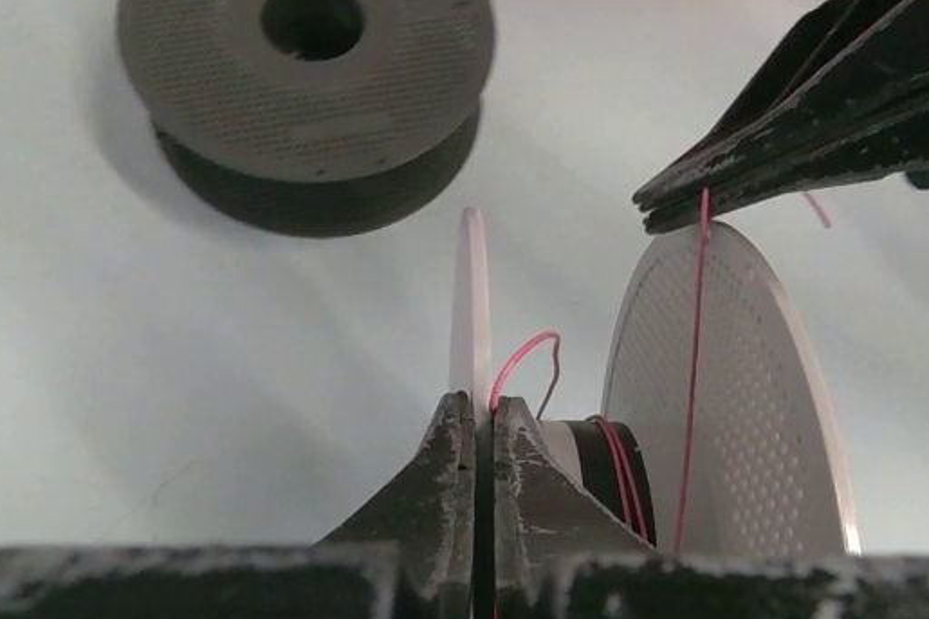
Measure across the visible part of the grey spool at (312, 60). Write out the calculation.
Physical span: about 19.1 cm
Opposite edges: (117, 17), (478, 97)
Apparent span = sqrt((478 - 117)^2 + (97 - 17)^2) = 370 px
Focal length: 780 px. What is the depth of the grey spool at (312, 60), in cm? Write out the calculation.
Distance = focal length * physical span / apparent span = 780 * 19.1 / 370 = 40.3 cm
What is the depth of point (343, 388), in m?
0.412
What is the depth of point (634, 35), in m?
0.528
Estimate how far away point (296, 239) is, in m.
0.439
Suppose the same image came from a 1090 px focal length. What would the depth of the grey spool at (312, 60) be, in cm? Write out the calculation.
Distance = focal length * physical span / apparent span = 1090 * 19.1 / 370 = 56.3 cm
